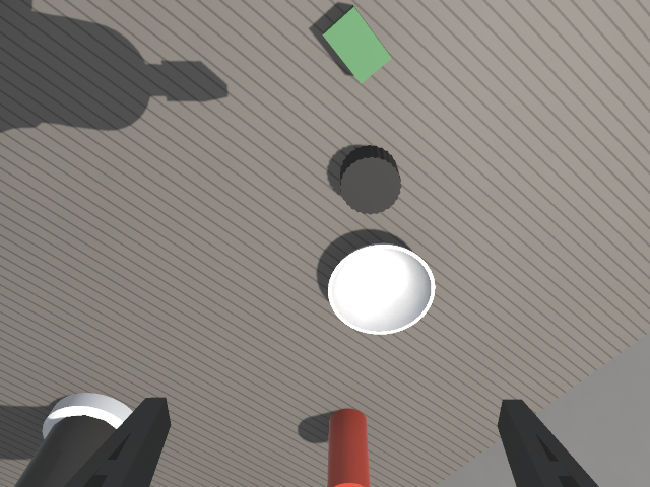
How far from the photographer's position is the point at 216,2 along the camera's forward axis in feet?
1.101

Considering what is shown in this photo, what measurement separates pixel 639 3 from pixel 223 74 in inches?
11.21

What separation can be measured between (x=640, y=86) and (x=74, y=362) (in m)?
0.531

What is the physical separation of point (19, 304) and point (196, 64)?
10.76 inches

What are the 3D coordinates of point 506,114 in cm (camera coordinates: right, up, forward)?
(13.3, 9.5, 36.2)

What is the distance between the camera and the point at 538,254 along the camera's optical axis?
1.363 feet

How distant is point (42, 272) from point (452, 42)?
0.379 metres

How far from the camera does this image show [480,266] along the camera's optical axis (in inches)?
16.65

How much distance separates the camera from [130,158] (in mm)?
389

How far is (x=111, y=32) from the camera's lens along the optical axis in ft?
1.139

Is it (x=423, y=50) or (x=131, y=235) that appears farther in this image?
(x=131, y=235)

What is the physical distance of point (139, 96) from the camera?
367 mm

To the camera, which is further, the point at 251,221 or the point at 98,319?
the point at 98,319

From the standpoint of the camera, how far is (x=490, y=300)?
17.28 inches

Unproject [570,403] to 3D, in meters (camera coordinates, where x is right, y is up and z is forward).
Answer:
(0.321, -0.209, 0.642)

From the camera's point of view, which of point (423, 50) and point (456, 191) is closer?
point (423, 50)

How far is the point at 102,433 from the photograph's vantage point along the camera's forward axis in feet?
1.580

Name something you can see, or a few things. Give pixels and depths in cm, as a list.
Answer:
- block (356, 45): 31.8 cm
- cap (370, 180): 36.0 cm
- cylinder (347, 449): 45.9 cm
- bowl (381, 288): 43.2 cm
